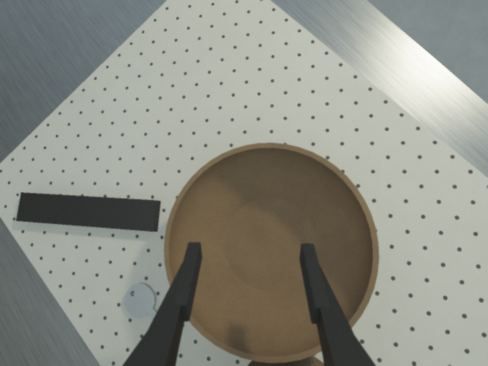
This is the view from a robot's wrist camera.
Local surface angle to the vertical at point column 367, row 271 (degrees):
14
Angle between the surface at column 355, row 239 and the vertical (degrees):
38
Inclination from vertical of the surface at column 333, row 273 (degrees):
53
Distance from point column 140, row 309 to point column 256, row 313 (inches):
4
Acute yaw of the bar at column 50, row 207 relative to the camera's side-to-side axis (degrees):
4
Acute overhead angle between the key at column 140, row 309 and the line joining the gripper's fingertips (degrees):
32
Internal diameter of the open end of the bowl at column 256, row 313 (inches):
5
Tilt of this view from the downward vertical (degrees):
12
